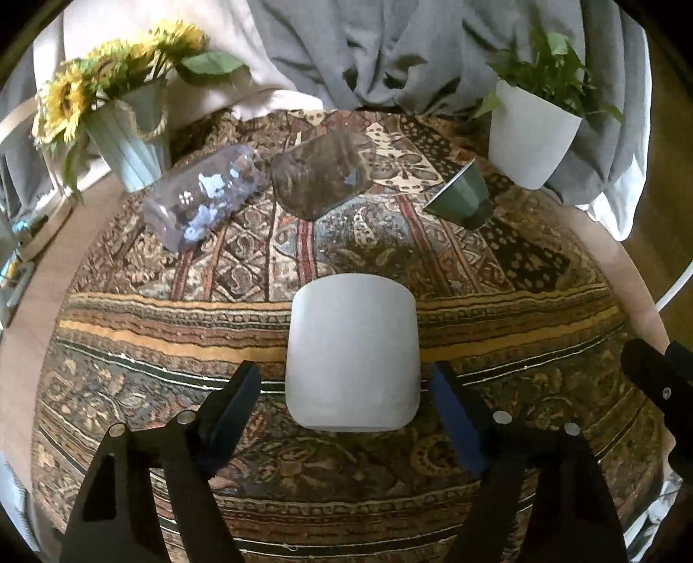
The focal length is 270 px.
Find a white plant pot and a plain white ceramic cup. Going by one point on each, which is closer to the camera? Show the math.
White plant pot: at (532, 134), depth ~ 24.2 cm
Plain white ceramic cup: at (352, 356), depth ~ 10.4 cm
Comparison: 10.4 < 24.2
Closer: plain white ceramic cup
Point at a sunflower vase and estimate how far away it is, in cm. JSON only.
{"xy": [138, 157], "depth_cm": 26.9}
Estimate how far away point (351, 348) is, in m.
0.11
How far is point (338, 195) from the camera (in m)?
0.24
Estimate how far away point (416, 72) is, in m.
0.28
